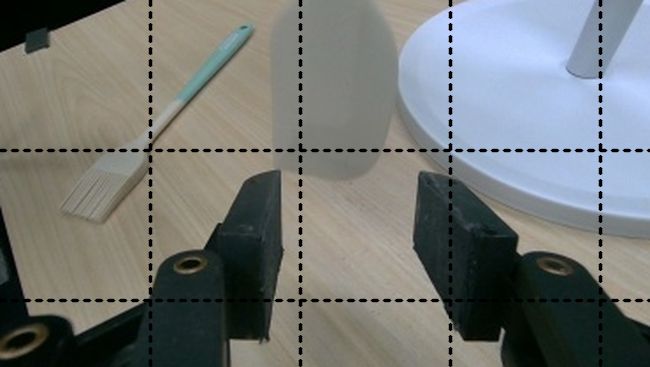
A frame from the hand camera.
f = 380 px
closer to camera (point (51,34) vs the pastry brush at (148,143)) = the pastry brush at (148,143)
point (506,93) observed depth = 8in
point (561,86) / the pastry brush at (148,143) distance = 9in
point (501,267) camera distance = 3in
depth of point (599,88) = 8in
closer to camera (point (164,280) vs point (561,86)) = point (164,280)
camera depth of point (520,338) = 3in
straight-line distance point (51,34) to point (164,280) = 17in
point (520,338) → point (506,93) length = 7in
